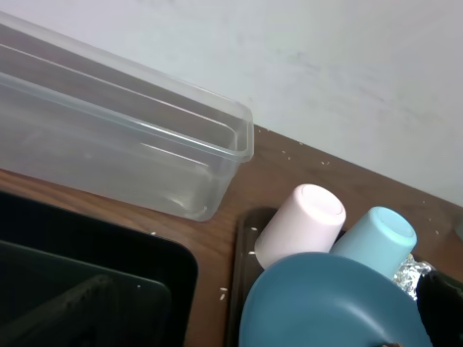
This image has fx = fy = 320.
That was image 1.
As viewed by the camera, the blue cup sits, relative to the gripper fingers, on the right.
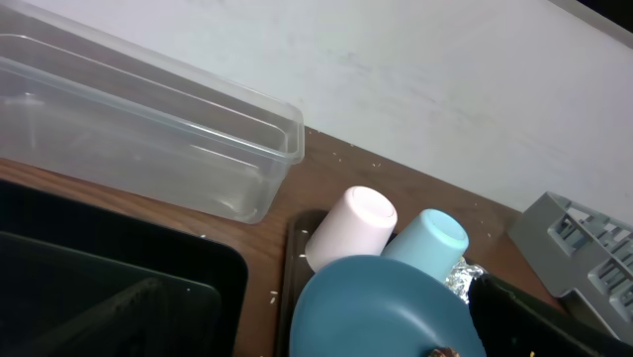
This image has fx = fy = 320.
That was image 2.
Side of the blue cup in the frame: right.
